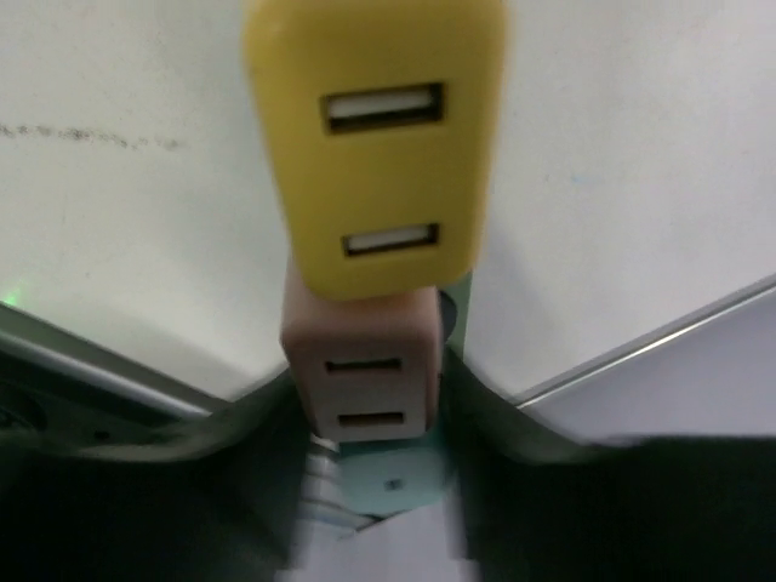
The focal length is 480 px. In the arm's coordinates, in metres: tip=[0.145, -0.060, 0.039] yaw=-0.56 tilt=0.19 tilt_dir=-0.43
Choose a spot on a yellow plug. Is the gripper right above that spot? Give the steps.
Yellow plug: pixel (376, 91)
Spot straight below the gripper: (380, 347)
Error right in the image ≈ -0.003 m
Error up in the image ≈ 0.101 m
Image right, in the arm's axes = (cos(yaw), sin(yaw)) = (cos(-0.56), sin(-0.56)) = (0.847, -0.531)
Image up, in the arm's axes = (-sin(yaw), cos(yaw)) = (0.531, 0.847)
Move = error right × image right + error up × image up = -0.003 × (0.847, -0.531) + 0.101 × (0.531, 0.847) = (0.051, 0.087) m
Target = tip + move = (0.145, -0.060) + (0.051, 0.087) = (0.196, 0.027) m
Distance to move = √(0.051² + 0.087²) = 0.101 m
Lined up (within 0.02 m)? 0.101 ≥ 0.02, so no
